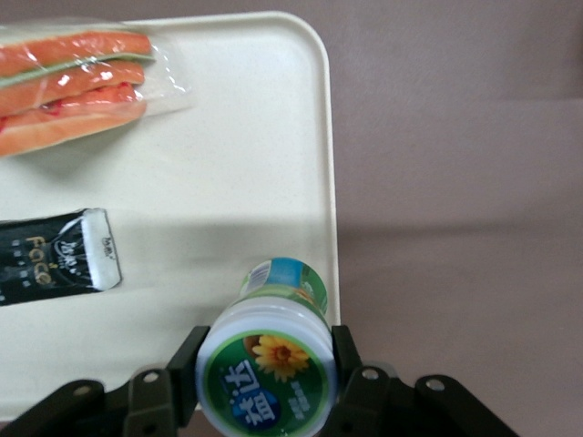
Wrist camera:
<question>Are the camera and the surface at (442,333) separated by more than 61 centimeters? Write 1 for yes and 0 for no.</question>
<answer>0</answer>
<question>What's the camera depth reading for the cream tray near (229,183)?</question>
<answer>about 24.1 centimeters</answer>
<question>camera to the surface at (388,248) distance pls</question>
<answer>about 25.0 centimeters</answer>
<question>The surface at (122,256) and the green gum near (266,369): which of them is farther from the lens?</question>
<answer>the surface at (122,256)</answer>
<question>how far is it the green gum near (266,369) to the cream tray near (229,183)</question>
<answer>about 14.4 centimeters</answer>
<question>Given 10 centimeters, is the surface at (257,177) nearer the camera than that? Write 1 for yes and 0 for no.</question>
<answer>0</answer>
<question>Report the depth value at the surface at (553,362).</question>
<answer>about 26.5 centimeters</answer>
